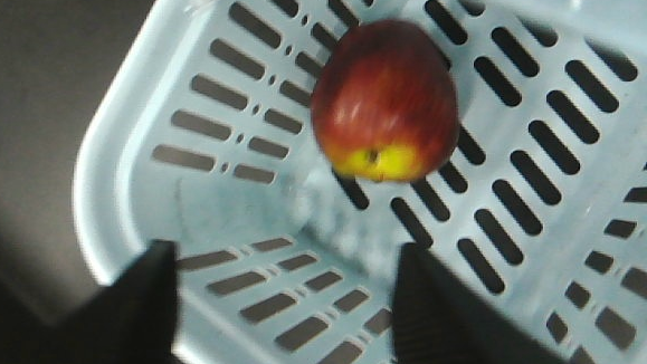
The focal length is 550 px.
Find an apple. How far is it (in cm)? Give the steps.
Position in the image: (382, 105)
Edges: (374, 23), (391, 180)
Apparent span = √((391 − 374)² + (180 − 23)²) = 158 px
Actual span ≈ 7.5 cm
Distance = focal length × actual span / apparent span = 550 × 7.5 / 158 = 26.1 cm
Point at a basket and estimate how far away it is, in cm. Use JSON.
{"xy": [201, 156], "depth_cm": 25.7}
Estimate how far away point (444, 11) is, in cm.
30.0
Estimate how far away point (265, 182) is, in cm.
30.1
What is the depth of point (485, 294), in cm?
28.2
